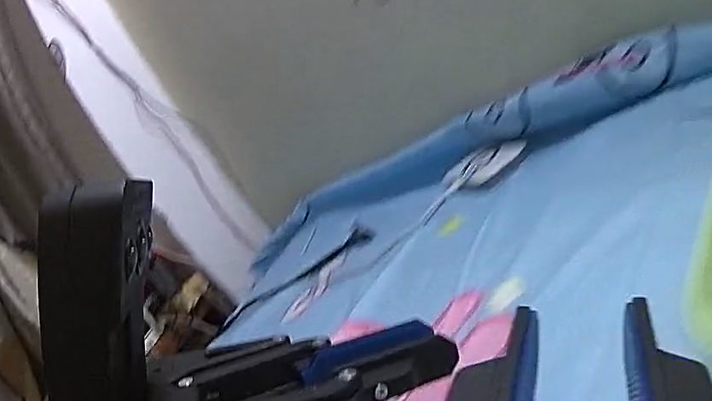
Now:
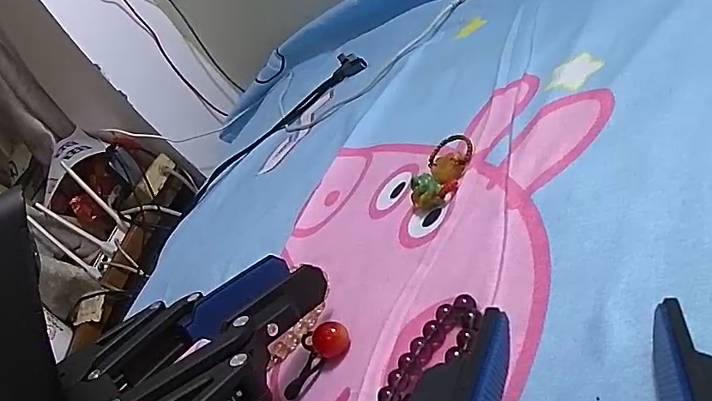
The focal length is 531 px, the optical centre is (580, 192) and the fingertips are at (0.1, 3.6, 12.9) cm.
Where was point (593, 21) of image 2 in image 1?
[528, 246]
